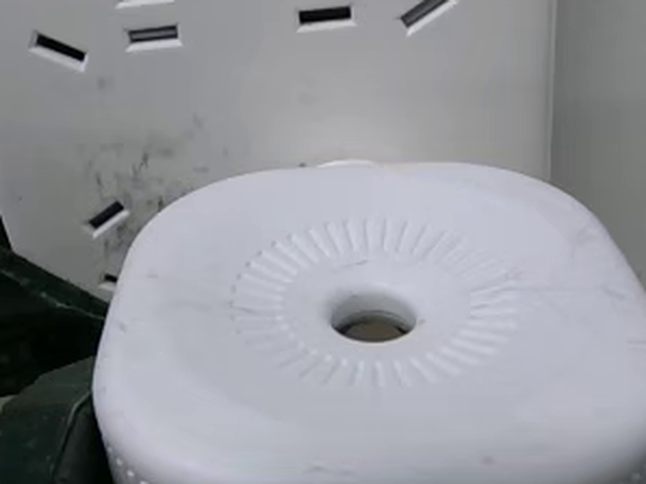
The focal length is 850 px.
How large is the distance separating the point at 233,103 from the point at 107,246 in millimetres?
34

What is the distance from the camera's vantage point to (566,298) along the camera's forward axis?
3.36 inches

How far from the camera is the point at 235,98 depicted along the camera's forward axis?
118 millimetres

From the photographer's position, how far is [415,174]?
105mm

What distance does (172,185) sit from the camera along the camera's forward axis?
12.7 centimetres

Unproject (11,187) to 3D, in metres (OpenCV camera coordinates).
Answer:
(-0.049, -0.008, 0.133)

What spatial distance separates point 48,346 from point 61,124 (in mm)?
33

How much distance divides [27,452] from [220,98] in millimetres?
61

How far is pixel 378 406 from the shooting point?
72 millimetres

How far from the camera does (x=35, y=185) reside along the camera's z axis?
13.2cm

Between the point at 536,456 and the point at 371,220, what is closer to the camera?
the point at 536,456

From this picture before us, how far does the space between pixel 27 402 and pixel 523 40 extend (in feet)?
0.247

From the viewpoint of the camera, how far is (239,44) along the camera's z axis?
11.4 centimetres

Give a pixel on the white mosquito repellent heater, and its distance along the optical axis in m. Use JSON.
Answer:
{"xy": [382, 413], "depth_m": 0.072}

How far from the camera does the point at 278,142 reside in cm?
12.1

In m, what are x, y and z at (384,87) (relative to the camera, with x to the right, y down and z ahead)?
(0.008, -0.021, 0.116)
